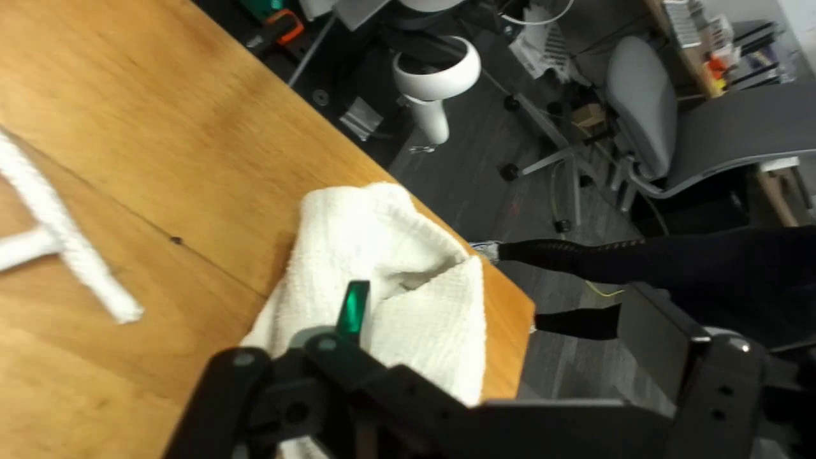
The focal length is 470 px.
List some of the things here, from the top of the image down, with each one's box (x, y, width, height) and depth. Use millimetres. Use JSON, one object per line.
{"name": "white VR controller", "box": [392, 36, 89, 109], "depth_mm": 509}
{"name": "gray office chair", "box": [606, 37, 210, 175], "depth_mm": 1575}
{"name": "white rope", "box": [0, 130, 143, 193], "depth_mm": 219}
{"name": "white cloth", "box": [241, 183, 245, 222], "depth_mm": 284}

